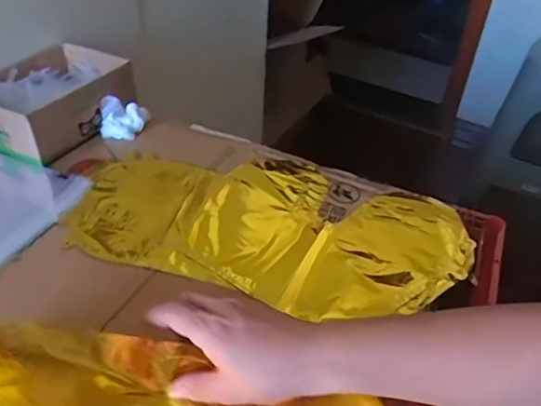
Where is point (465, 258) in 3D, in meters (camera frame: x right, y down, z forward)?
(0.211, 0.060, 0.574)

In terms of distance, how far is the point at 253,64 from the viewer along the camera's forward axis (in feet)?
4.511

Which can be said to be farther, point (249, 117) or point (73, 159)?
point (249, 117)

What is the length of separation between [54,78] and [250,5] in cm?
65.9

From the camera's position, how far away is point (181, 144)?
0.700 metres

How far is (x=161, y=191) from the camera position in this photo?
59.9cm

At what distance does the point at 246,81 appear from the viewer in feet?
4.555

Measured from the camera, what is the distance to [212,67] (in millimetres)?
1313

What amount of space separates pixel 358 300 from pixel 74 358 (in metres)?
0.260

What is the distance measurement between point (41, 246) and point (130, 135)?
21.8cm

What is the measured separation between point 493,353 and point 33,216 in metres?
0.600

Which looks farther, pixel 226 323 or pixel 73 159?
pixel 73 159

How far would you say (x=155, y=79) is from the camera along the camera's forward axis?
1.262 meters

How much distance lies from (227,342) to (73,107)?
395 millimetres

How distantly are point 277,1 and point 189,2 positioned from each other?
45.8 centimetres

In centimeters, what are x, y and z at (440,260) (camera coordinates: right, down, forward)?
(17.8, 6.0, 55.4)

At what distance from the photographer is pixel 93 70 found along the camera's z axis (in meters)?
0.750

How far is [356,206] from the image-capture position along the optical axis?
0.618m

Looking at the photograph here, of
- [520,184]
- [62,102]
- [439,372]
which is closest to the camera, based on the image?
[439,372]

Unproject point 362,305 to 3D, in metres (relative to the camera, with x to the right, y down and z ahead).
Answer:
(0.088, 0.098, 0.504)

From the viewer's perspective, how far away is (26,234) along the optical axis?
2.362 feet

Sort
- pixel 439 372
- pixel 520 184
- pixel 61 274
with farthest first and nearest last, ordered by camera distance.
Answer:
1. pixel 520 184
2. pixel 61 274
3. pixel 439 372

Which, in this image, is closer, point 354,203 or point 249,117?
point 354,203
